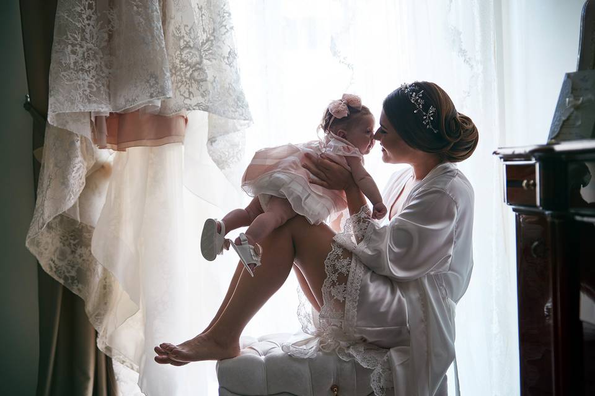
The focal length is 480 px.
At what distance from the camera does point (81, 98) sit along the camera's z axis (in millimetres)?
1525

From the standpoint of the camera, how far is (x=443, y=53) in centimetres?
200

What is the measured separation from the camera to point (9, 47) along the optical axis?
1.97 m

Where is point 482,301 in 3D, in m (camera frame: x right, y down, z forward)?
(0.80, 0.45, 2.07)

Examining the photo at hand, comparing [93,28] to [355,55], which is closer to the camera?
[93,28]

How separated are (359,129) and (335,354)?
2.31ft

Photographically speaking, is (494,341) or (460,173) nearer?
(460,173)

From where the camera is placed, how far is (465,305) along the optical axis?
81.7 inches

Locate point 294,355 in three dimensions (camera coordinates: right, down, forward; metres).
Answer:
(-0.01, 0.44, 1.33)

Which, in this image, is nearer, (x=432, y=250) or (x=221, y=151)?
(x=432, y=250)

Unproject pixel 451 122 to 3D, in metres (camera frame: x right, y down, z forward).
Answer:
(0.48, -0.23, 1.49)

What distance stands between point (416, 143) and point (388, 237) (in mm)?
331

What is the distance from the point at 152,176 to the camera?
169 centimetres

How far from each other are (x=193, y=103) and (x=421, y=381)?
3.61 ft

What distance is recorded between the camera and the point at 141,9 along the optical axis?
5.04ft

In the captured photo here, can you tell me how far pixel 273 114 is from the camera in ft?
6.28

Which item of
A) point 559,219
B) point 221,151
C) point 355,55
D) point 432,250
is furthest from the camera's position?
point 355,55

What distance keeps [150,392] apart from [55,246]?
2.02 ft

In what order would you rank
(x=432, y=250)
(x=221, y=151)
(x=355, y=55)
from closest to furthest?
(x=432, y=250), (x=221, y=151), (x=355, y=55)

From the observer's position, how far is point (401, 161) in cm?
159

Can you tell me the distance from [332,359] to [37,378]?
133cm

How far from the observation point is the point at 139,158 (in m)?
1.74

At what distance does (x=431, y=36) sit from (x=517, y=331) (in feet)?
4.42
